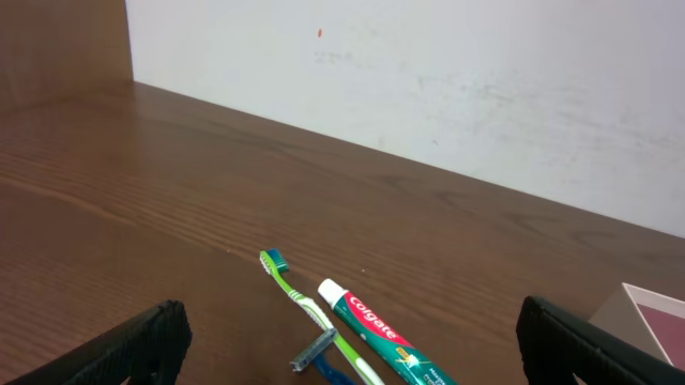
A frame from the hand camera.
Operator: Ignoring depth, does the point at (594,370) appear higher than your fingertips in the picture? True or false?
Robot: False.
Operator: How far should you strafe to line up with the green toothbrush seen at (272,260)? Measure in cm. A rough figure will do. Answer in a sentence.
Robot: In the left-right direction, the green toothbrush seen at (272,260) is displaced from the claw by 7 cm to the left.
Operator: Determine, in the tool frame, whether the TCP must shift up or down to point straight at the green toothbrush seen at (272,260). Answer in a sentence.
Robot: In the gripper frame, the vertical direction toward the green toothbrush seen at (272,260) is down.
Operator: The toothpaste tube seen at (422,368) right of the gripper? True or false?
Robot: True
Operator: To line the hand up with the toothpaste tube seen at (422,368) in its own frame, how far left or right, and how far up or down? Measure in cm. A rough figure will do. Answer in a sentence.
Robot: The alignment correction needed for the toothpaste tube seen at (422,368) in the tool frame is 6 cm to the right and 16 cm down.
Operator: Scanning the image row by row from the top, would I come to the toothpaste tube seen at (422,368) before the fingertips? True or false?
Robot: False.
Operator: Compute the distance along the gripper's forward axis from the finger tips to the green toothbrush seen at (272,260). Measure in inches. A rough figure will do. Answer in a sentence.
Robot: Only counting the approach direction, the green toothbrush seen at (272,260) is forward of the fingertip plane by 8 in.
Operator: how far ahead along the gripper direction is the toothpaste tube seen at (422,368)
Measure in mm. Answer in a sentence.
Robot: Along where the gripper points, the separation between its tips and the toothpaste tube seen at (422,368) is 104 mm.
